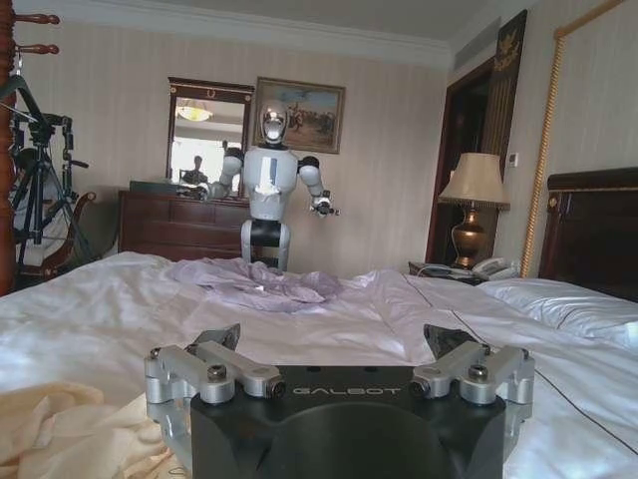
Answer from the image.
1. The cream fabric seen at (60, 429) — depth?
Roughly 47.6 centimetres
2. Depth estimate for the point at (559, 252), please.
Roughly 191.9 centimetres
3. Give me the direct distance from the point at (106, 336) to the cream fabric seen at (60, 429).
Roughly 32.7 centimetres
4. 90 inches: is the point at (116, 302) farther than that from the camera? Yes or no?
No
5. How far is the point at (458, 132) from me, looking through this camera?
Roughly 355.3 centimetres
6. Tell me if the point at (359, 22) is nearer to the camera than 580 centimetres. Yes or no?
Yes
